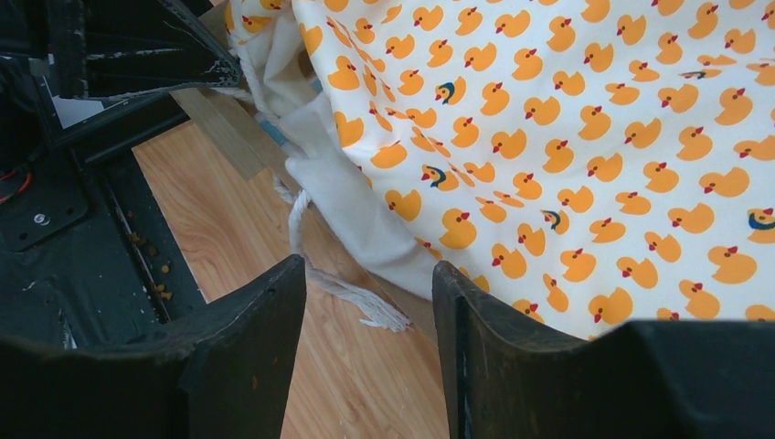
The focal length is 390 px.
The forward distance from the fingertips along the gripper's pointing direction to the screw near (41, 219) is 5 inches.
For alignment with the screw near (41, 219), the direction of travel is left.
